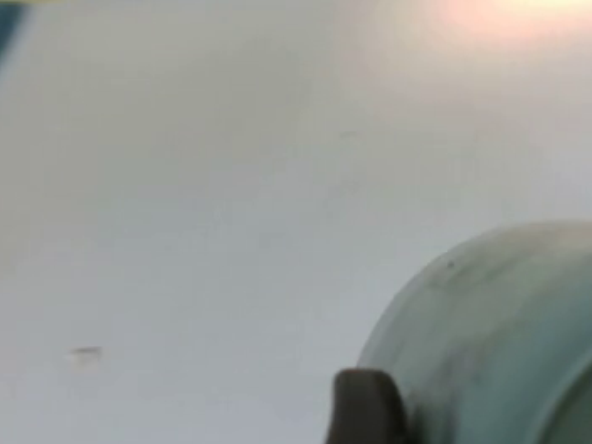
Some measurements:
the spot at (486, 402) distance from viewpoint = 9.4 cm
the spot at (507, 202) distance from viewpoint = 46.4 cm
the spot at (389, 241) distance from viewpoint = 41.6 cm
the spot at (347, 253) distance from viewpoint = 40.2 cm
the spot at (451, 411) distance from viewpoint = 9.9 cm
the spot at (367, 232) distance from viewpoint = 40.9 cm
